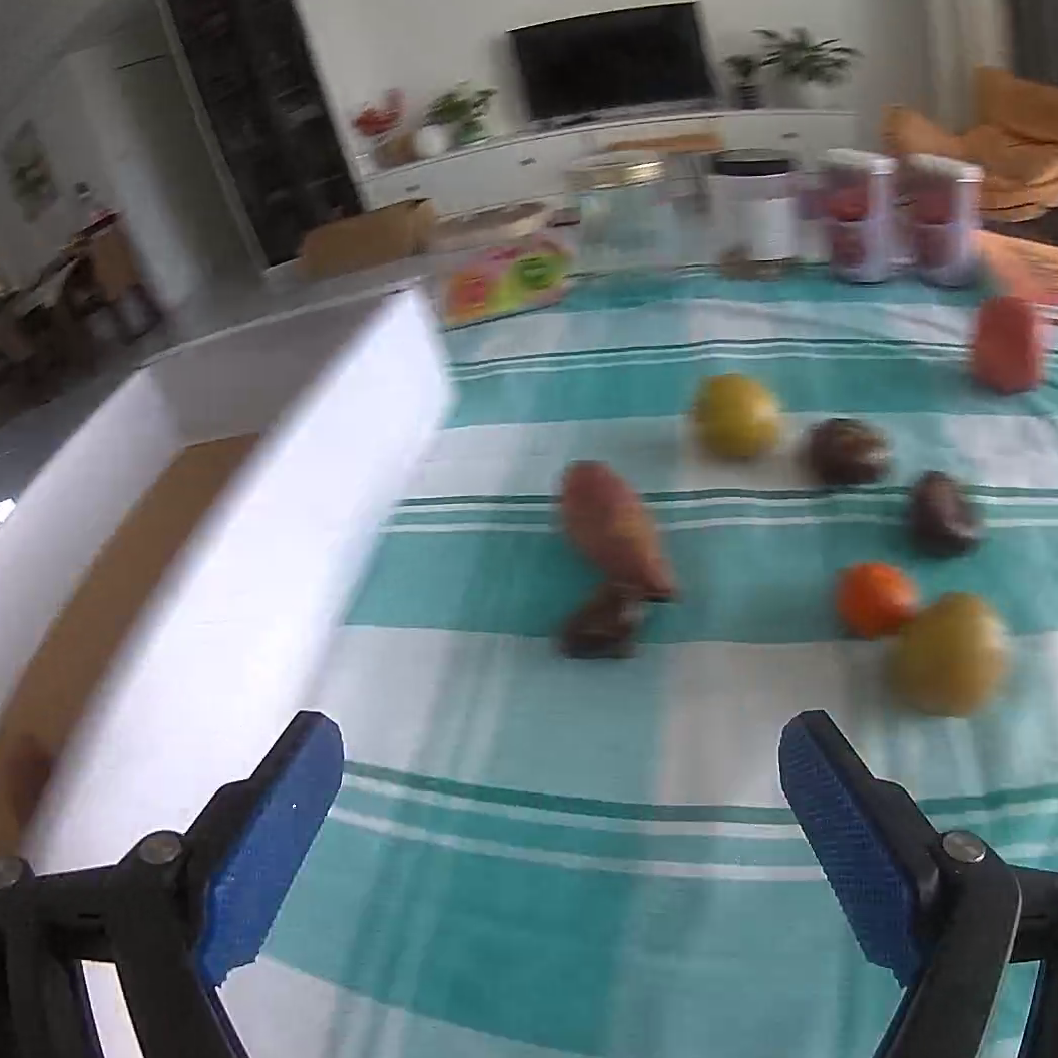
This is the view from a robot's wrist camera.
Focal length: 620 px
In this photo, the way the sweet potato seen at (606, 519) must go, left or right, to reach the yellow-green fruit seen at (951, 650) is right.
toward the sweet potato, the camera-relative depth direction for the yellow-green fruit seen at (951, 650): farther
